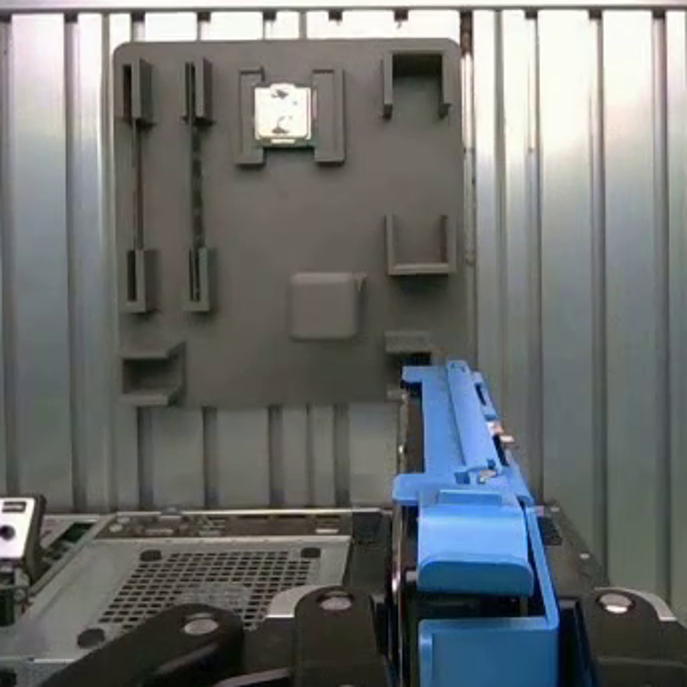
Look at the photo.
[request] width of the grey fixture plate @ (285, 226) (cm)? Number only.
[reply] 20.4
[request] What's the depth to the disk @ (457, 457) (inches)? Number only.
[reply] 6.8
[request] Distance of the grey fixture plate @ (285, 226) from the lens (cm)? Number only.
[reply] 46.7
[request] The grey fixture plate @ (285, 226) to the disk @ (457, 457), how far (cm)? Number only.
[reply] 31.2
